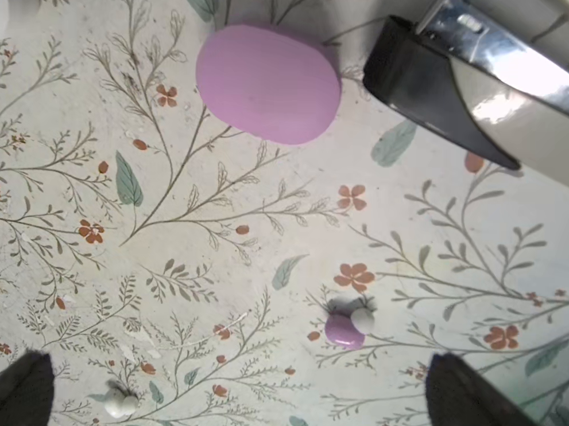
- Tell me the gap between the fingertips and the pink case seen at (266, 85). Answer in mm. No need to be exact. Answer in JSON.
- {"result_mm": 96}
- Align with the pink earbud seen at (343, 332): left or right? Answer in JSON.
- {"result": "right"}
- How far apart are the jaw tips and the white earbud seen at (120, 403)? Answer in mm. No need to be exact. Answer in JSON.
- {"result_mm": 268}
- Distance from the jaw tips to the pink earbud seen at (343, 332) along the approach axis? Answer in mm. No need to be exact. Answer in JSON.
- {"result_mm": 85}
